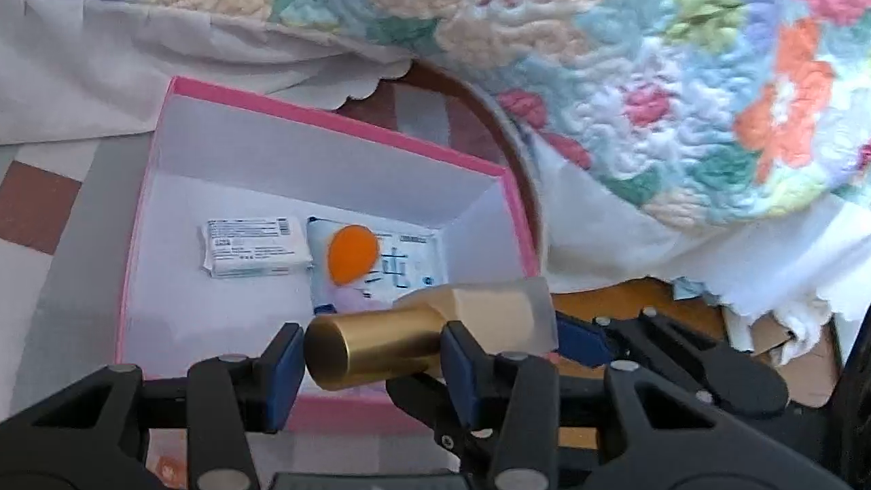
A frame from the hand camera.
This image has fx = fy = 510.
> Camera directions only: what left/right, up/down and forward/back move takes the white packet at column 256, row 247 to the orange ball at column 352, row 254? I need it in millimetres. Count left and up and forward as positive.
(-70, -5, 12)
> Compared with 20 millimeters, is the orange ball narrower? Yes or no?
No.
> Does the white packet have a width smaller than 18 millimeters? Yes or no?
No.
